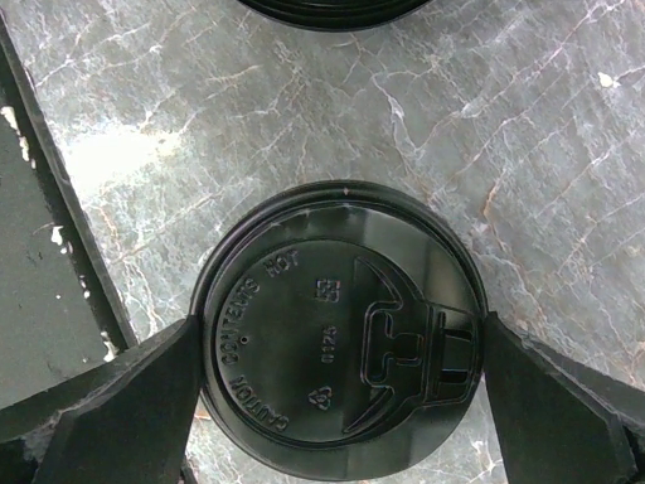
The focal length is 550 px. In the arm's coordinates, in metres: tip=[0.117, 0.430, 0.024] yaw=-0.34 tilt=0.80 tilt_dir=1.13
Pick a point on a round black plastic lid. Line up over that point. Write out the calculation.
Round black plastic lid: at (340, 304)
Where the gripper would land: (341, 330)
Gap right in the image: about 0.000 m
Gap up in the image: about 0.007 m
Image right, in the arm's axes = (cos(yaw), sin(yaw)) = (cos(-0.34), sin(-0.34)) = (0.943, -0.333)
Image up, in the arm's axes = (-sin(yaw), cos(yaw)) = (0.333, 0.943)
Move = gap right * image right + gap up * image up = 0.000 * (0.943, -0.333) + 0.007 * (0.333, 0.943) = (0.002, 0.007) m
New position = tip + move = (0.117, 0.430) + (0.002, 0.007) = (0.119, 0.437) m
Length of the move = sqrt(0.002^2 + 0.007^2) = 0.007 m
Lined up before the move (within 0.02 m)? 0.007 < 0.02, so yes
